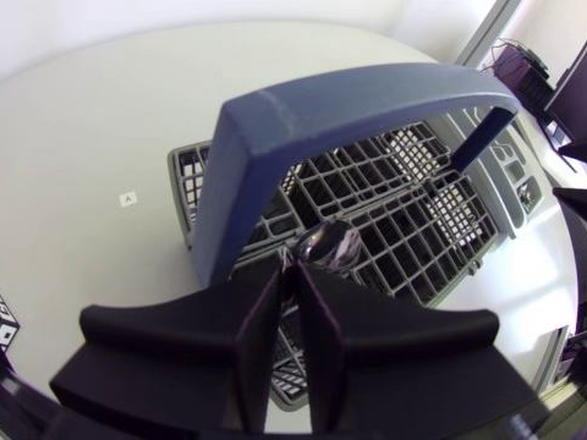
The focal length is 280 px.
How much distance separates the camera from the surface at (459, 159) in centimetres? roughly 20.0 centimetres
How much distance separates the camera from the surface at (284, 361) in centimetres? roughly 10.8 centimetres
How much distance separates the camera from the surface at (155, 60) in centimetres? roughly 34.9 centimetres
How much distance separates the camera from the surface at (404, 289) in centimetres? roughly 14.5 centimetres
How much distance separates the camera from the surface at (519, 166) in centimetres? roughly 45.6 centimetres
